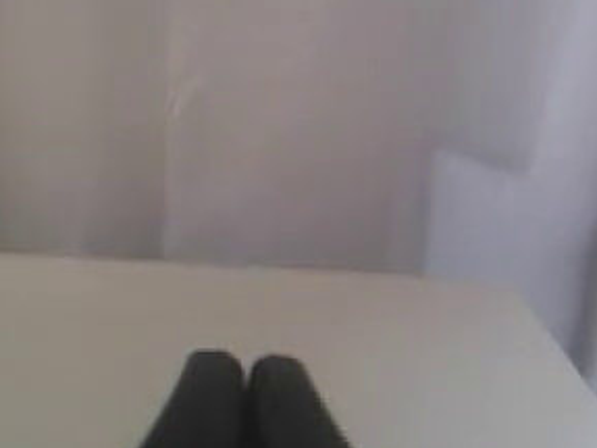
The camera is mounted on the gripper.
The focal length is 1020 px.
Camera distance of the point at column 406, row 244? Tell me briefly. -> I'd estimate 84.7 cm.
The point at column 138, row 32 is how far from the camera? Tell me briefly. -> Estimated at 75.4 cm.
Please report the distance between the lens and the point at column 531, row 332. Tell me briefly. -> Estimated at 71.0 cm.
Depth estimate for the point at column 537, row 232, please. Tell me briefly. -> Depth: 86.9 cm.
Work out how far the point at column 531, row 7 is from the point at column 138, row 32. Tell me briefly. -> Straight line: 30.4 cm.
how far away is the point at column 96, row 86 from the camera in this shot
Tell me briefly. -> About 76.5 cm.
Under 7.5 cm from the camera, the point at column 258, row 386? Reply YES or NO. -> NO
